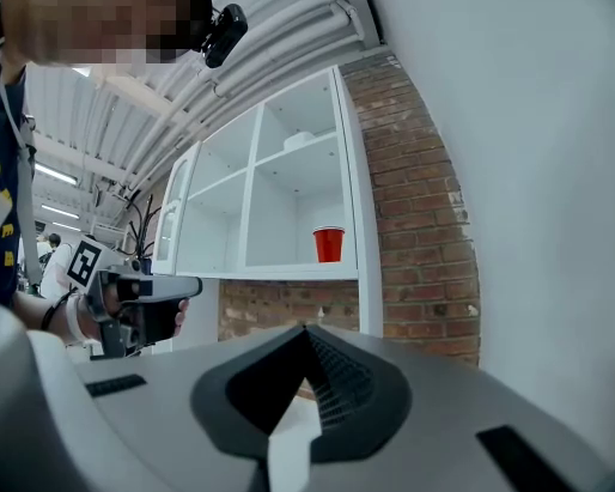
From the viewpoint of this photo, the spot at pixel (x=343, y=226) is 0.584 meters away.
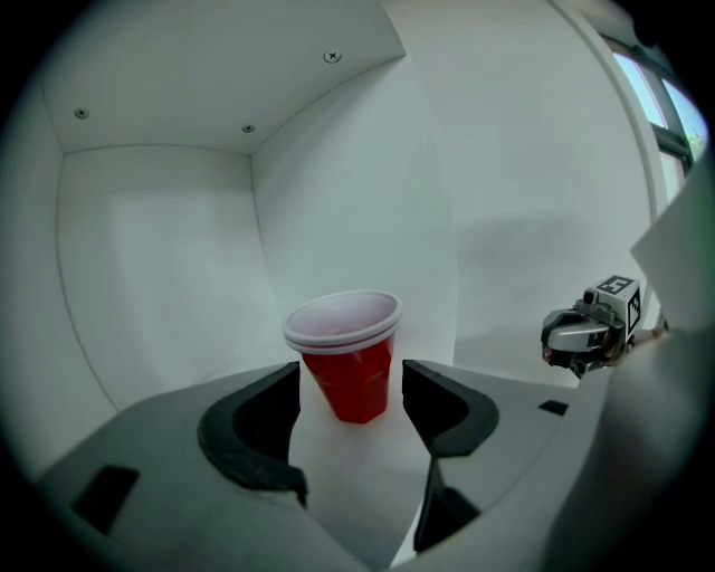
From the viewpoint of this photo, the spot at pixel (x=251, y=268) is 0.215 meters away.
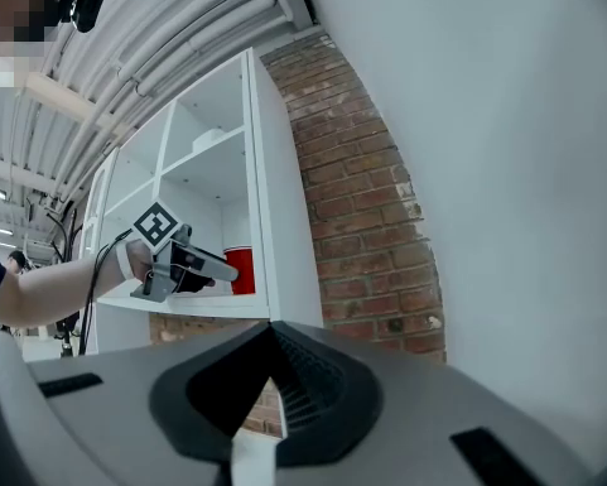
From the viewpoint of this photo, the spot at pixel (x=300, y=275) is 0.347 meters away.
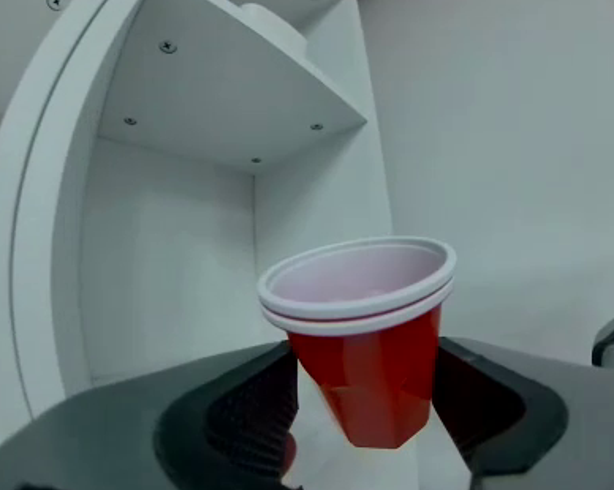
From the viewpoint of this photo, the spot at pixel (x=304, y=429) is 0.373 meters away.
